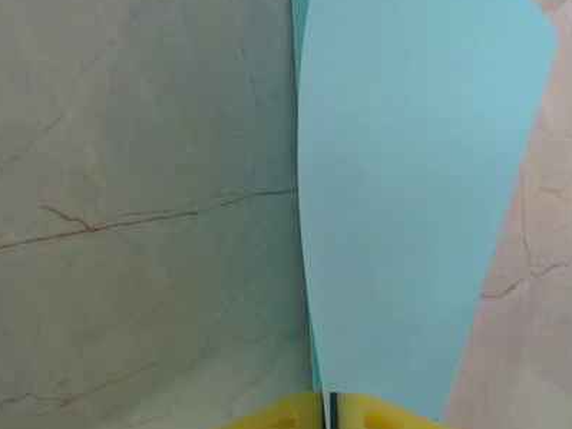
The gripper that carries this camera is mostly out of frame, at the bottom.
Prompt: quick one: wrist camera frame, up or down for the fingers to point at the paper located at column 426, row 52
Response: Nudge it up.

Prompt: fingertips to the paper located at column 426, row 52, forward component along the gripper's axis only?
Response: The paper located at column 426, row 52: 2.1in.

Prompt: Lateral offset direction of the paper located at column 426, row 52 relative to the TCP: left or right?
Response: Right.

